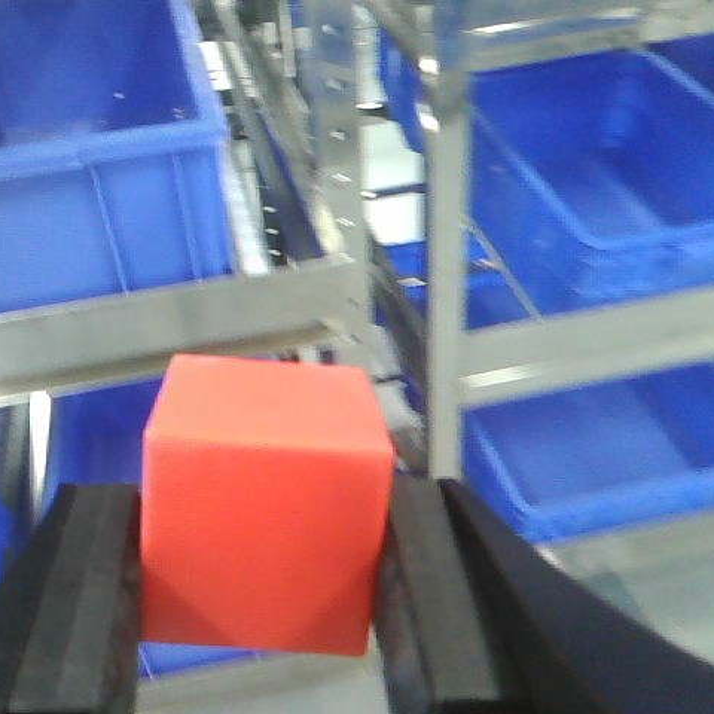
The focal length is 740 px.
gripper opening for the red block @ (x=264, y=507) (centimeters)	3.4
